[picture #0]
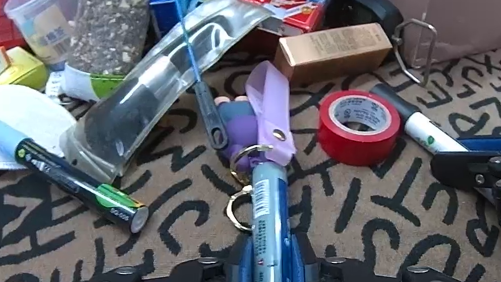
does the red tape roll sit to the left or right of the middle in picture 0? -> Right.
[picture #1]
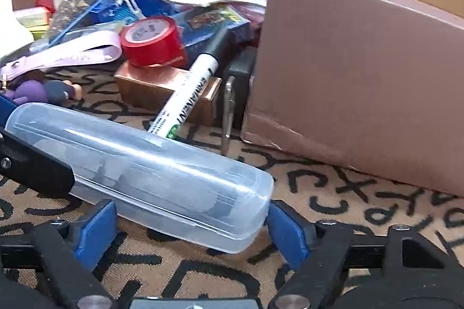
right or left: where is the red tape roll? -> Left.
